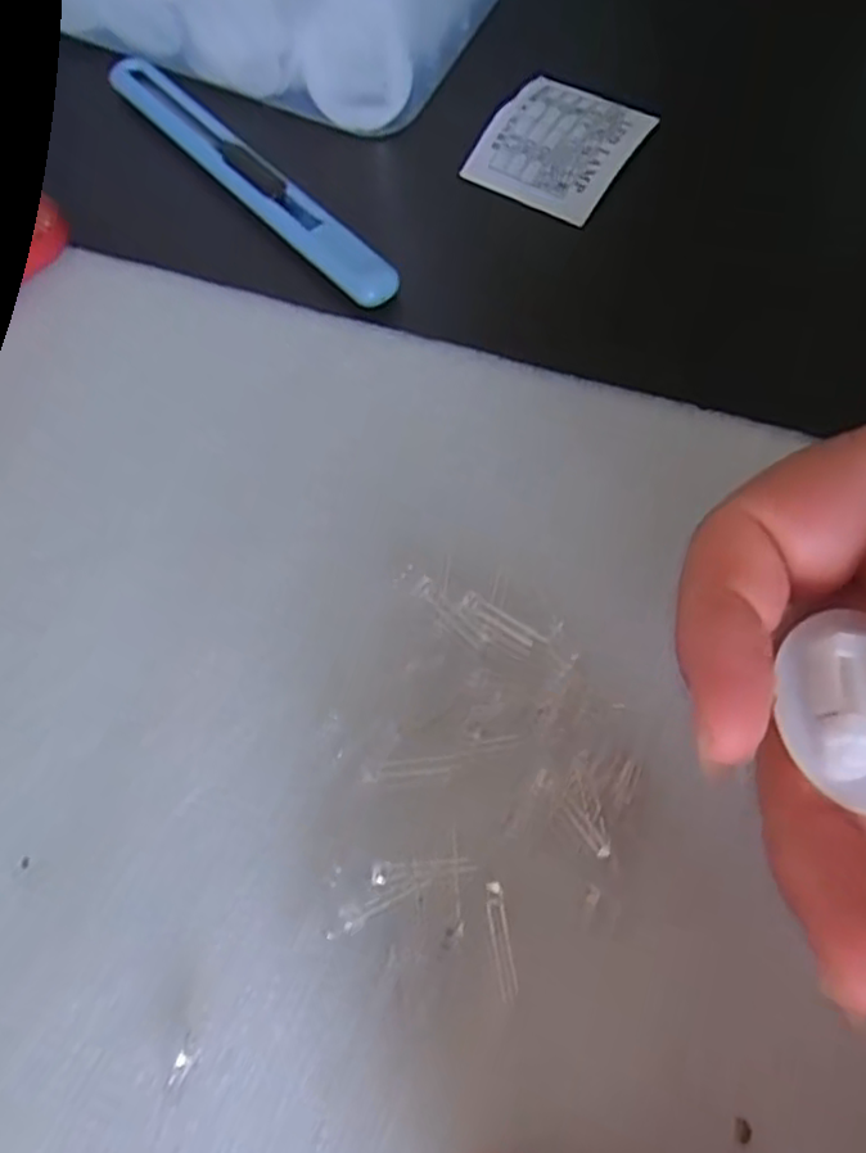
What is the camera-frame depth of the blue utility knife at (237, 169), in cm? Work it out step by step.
Edges: (116, 63), (390, 300)
Physical span across the view ~ 11.2 cm
Apparent span = sqrt((390 - 116)**2 + (300 - 63)**2) = 362 px
Focal length ~ 800 px
Depth = focal length * physical span / apparent span = 800 * 11.2 / 362 = 24.8 cm
